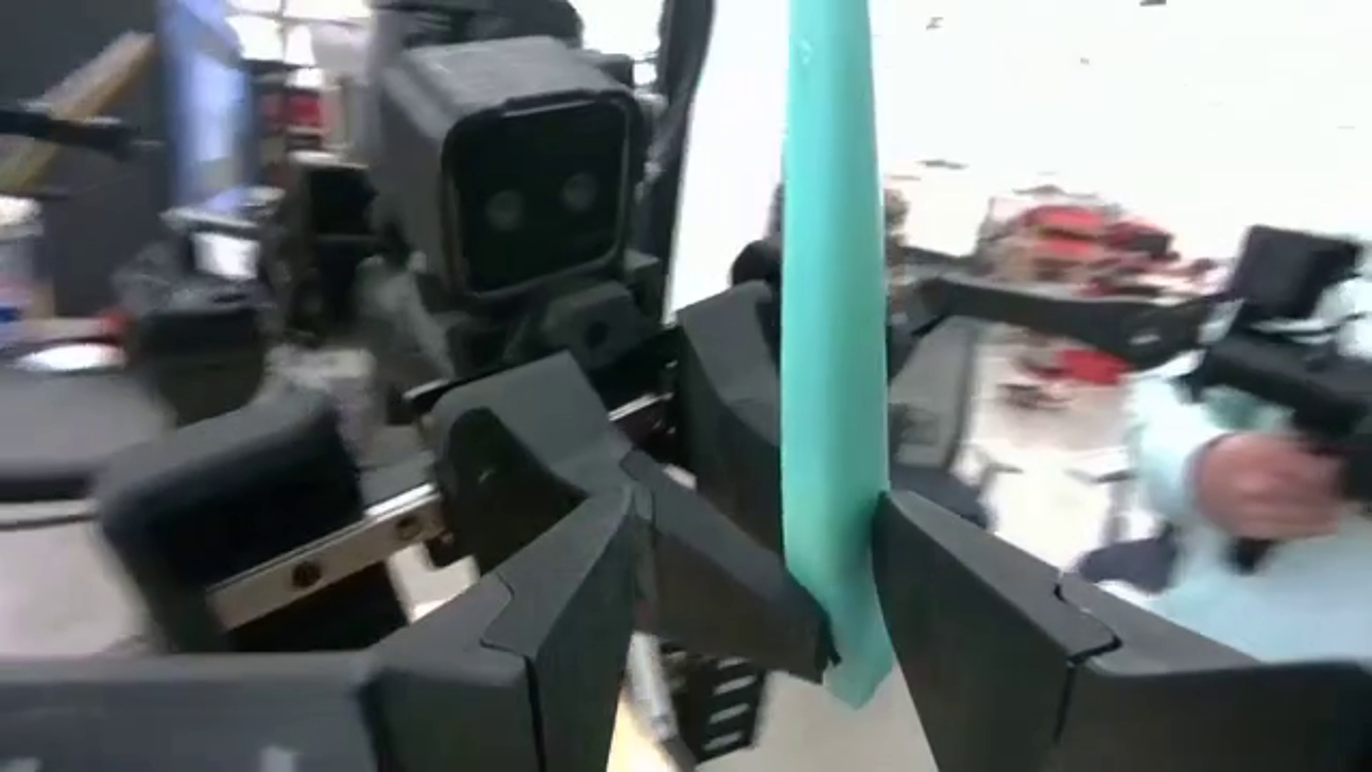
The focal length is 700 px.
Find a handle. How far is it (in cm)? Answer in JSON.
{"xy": [832, 322], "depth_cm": 9.3}
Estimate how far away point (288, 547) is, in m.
0.124
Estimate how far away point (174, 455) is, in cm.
11.7
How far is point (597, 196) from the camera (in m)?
0.149
